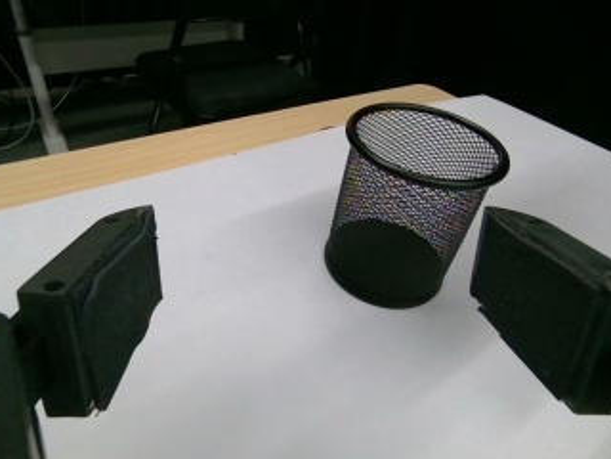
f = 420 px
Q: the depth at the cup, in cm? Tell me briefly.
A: Somewhere near 21.3 cm.
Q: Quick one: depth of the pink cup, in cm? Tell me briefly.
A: I can't tell, because I don't see any pink cup.
